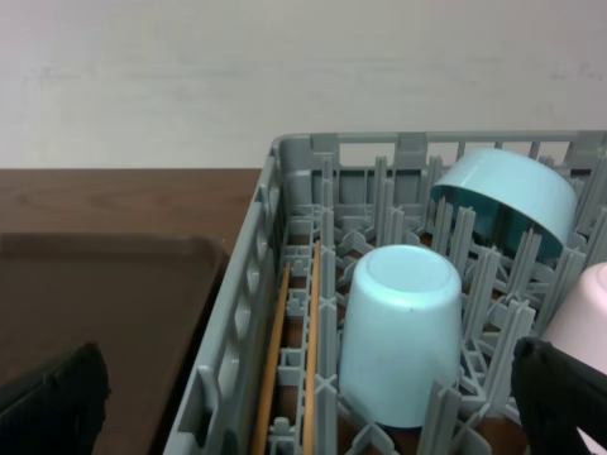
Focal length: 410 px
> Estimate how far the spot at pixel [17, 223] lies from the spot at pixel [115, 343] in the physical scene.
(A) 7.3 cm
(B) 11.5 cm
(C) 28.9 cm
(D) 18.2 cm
(C)
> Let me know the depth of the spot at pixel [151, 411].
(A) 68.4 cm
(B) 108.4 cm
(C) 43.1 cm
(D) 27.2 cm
(D)
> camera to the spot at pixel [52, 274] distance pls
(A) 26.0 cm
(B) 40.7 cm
(B)
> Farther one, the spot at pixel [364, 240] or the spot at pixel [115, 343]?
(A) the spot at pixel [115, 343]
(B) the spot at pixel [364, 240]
(B)
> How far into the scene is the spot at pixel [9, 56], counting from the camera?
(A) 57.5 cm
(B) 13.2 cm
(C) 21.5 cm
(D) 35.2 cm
(A)
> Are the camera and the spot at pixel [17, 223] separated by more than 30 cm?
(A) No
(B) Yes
(B)
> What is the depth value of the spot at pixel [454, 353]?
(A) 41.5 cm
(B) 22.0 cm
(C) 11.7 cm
(B)
